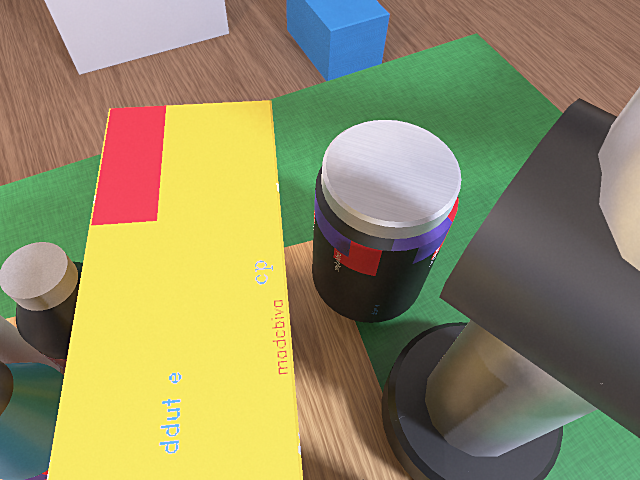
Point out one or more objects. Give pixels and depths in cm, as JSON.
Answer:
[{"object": "jar", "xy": [381, 217], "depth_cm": 25.0}]

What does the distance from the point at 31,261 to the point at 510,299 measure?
209 mm

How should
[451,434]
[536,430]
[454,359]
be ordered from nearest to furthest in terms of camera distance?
1. [536,430]
2. [454,359]
3. [451,434]

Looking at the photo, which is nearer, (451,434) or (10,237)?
(451,434)

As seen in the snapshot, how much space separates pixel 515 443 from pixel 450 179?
13.8 cm

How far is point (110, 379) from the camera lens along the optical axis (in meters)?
0.13

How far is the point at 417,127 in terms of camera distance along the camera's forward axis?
0.28 meters

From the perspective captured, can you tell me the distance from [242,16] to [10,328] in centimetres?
183.8

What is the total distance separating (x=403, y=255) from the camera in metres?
0.27

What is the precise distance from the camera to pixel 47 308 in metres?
0.23

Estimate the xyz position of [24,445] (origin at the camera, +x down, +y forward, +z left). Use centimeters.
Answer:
(8.2, 19.6, 11.9)

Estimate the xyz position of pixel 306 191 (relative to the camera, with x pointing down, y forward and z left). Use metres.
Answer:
(-0.041, 0.417, 0.012)

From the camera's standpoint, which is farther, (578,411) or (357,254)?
(357,254)

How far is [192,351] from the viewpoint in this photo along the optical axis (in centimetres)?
13.3

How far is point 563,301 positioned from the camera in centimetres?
13.1

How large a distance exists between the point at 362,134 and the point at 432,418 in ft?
0.55

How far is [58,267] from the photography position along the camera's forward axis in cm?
22.7

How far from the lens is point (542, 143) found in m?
0.13
